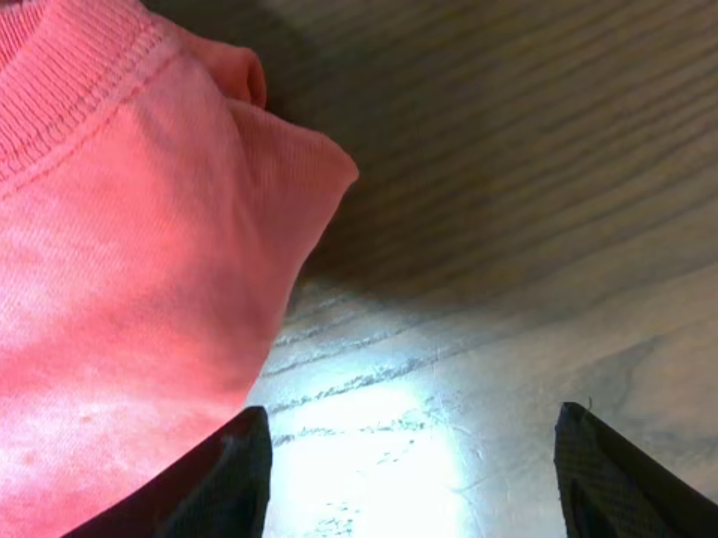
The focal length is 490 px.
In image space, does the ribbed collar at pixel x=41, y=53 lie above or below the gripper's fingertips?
Above.

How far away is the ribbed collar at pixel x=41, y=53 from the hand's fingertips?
104 mm.

